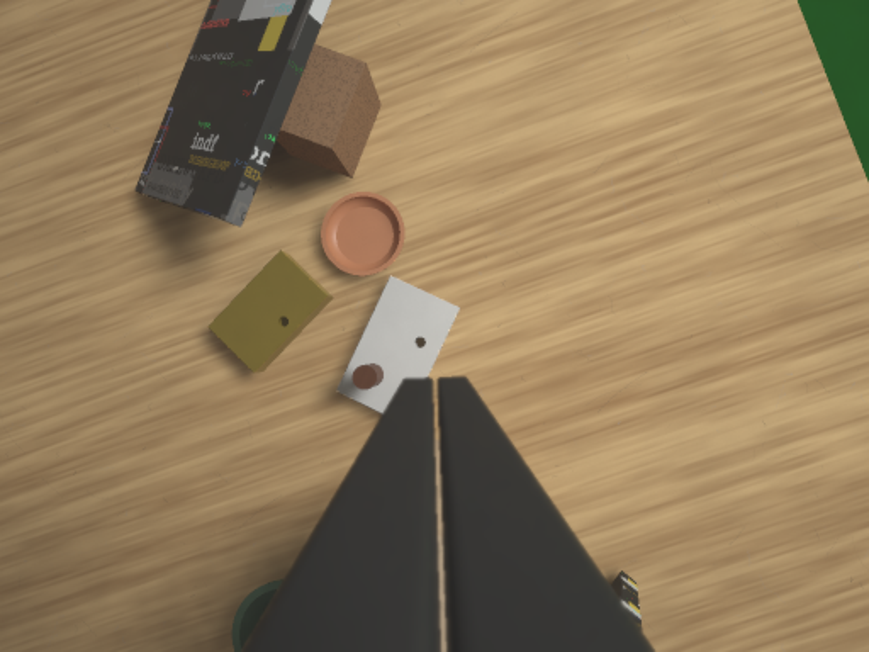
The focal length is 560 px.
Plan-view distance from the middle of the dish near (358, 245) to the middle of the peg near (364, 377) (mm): 89
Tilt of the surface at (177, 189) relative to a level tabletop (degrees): 35
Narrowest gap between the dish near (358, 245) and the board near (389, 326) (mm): 5
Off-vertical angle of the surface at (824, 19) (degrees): 0
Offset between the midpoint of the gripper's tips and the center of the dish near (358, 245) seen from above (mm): 100
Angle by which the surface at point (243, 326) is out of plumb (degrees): 90
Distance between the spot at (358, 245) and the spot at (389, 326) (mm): 57
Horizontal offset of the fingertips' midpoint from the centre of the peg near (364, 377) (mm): 54
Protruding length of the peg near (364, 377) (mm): 27
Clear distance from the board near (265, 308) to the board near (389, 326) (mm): 29
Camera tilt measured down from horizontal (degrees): 86
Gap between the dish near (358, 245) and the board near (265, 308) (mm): 16
